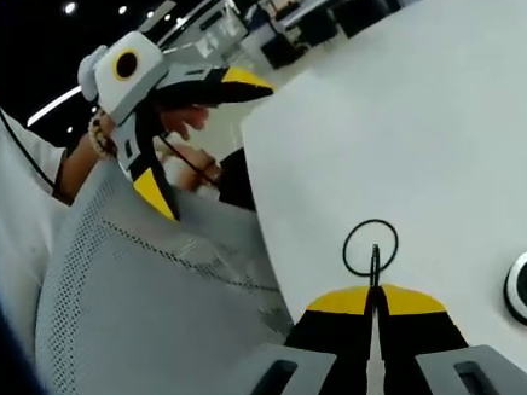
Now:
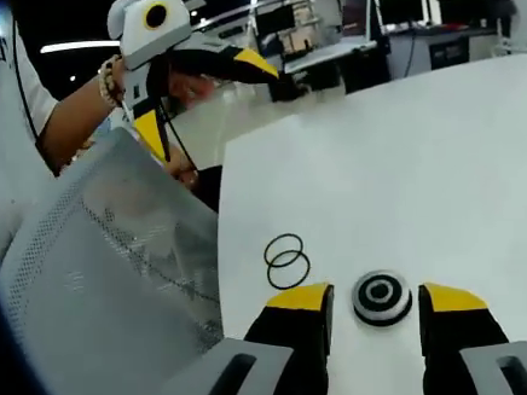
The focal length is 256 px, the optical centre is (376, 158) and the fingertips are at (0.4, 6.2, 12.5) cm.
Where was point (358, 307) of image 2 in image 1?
[516, 305]
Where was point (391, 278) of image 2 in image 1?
out of view
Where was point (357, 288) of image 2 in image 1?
[514, 278]
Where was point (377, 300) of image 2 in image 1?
out of view
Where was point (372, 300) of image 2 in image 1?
out of view
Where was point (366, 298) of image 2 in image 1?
out of view
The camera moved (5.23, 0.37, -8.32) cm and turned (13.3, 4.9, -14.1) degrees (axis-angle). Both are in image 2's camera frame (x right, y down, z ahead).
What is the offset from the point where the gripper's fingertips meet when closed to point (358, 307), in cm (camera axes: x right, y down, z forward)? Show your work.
In image 1: (516, 305)
Lens distortion: too large to triangulate
Depth by eye: about 15.5 cm
Right of the camera: about -1.3 cm
Down from the camera: about 10.3 cm
From the fingertips = (right, down, depth) - fingertips = (-1.3, 10.3, 15.5) - (0.4, 6.2, 12.5) = (-1.7, 4.1, 3.0) cm
Between the fingers? no
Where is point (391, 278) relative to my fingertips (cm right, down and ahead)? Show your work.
In image 1: out of view, so can't triangulate
Depth by eye: about 17.1 cm
Right of the camera: about 1.0 cm
Down from the camera: about 8.7 cm
From the fingertips = (right, down, depth) - fingertips = (1.0, 8.7, 17.1) - (0.4, 6.2, 12.5) = (0.6, 2.5, 4.6) cm
Between the fingers? no
